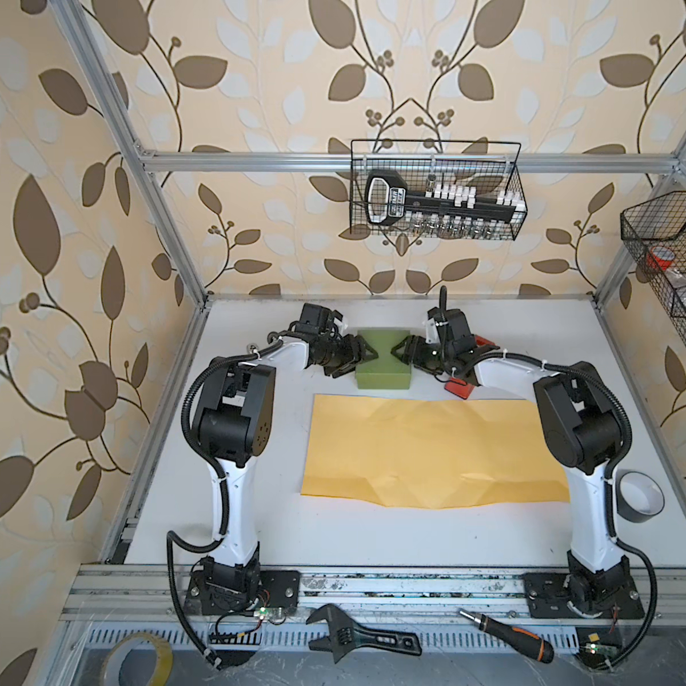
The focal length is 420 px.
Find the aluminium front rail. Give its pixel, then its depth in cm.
(427, 603), 75.0 cm
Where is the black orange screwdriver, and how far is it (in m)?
(516, 638), 0.693 m
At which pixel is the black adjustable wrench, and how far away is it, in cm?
(342, 634), 70.7 cm
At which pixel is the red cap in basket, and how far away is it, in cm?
(663, 260), 81.9 cm
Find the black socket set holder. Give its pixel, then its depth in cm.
(389, 199), 85.3 cm
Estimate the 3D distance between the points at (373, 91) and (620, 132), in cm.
53.2
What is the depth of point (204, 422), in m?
0.574
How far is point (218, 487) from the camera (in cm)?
60.0
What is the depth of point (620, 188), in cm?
99.9
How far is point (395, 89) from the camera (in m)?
0.833
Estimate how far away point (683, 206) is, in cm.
94.0
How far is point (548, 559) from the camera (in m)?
0.799
